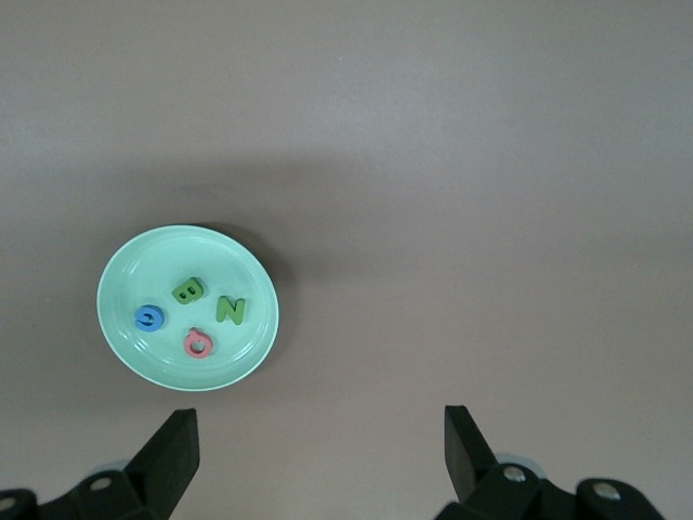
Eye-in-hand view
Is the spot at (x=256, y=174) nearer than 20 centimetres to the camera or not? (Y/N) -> N
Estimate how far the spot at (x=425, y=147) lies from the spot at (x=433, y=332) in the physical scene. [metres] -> 0.219 metres
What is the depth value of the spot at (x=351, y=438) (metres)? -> 0.549 metres
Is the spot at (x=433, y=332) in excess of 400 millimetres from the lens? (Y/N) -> Y
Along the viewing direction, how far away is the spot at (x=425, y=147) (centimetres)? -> 45.6 centimetres
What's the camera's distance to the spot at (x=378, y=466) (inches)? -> 22.2 inches
